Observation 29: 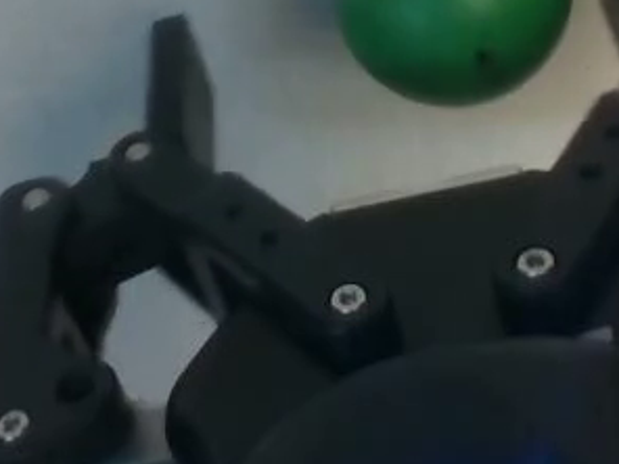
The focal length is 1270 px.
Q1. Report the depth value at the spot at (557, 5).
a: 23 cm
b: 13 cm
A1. a

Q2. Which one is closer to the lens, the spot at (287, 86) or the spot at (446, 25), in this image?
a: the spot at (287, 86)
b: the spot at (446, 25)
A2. b

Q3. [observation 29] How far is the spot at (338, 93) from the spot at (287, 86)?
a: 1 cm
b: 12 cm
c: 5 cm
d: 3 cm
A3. a

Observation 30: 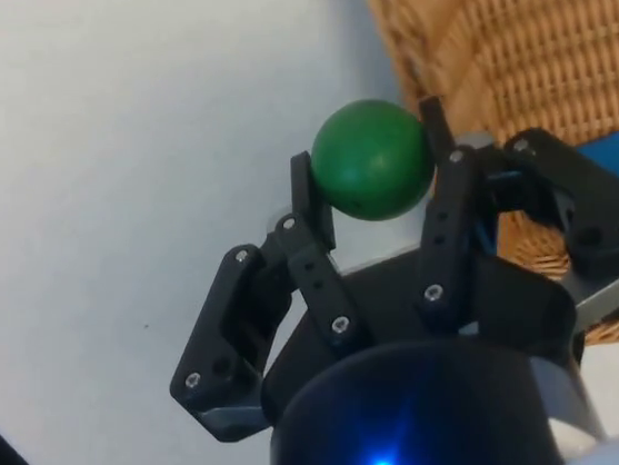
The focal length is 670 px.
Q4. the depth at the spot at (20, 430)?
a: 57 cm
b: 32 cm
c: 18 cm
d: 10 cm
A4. a

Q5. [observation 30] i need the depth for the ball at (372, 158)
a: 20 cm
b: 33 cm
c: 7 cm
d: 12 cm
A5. a

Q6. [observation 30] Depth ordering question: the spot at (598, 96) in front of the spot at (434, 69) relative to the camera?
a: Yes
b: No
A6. b

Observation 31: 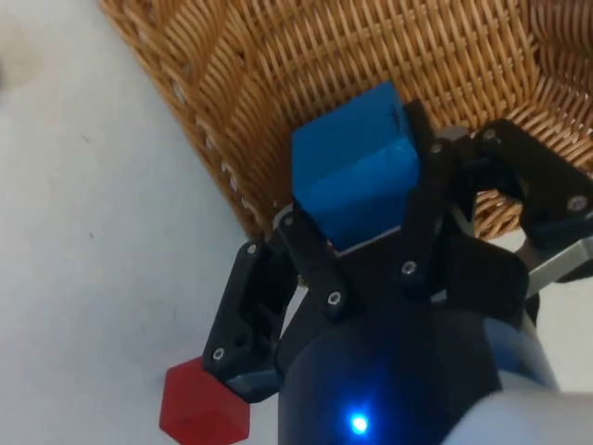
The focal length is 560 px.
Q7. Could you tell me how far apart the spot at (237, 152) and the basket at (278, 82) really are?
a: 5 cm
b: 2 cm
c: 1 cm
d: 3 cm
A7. a

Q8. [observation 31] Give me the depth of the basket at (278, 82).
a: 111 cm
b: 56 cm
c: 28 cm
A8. c

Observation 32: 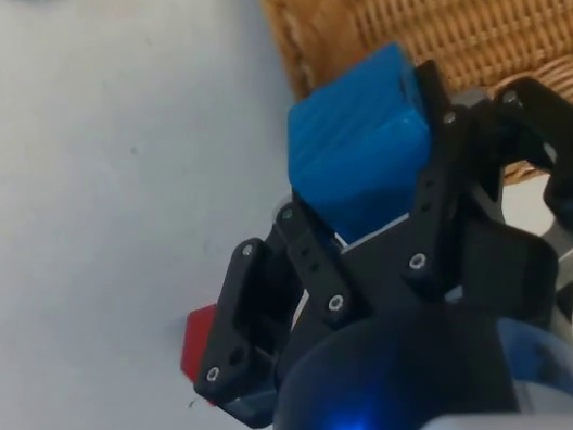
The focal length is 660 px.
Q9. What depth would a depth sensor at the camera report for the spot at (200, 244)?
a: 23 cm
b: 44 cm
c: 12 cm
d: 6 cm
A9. b

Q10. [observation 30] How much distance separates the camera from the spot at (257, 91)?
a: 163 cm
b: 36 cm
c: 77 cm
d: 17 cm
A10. b

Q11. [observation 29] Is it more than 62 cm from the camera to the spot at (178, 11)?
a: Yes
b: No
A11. b

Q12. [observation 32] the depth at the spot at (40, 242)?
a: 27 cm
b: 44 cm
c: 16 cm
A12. b

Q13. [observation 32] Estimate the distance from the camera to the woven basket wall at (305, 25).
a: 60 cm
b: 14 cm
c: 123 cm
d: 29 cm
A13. d

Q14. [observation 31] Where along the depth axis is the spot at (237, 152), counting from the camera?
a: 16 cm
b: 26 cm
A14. b

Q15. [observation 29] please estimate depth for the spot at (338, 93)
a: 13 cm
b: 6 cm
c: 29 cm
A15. c

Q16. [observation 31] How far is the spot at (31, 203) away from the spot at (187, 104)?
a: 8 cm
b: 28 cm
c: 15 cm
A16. c

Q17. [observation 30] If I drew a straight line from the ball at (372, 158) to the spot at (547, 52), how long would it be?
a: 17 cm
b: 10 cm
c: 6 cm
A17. a

